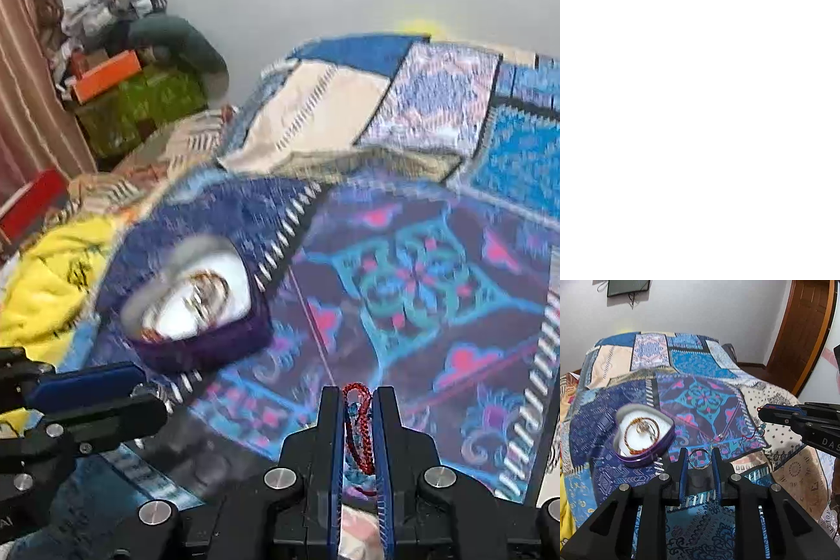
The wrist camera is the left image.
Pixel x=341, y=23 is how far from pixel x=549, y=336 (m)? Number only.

1.461

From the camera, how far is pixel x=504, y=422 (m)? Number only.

0.180

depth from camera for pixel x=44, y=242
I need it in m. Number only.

0.542

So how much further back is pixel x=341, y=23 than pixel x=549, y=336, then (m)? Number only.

1.073

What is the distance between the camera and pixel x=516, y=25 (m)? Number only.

0.943

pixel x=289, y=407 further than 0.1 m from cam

yes

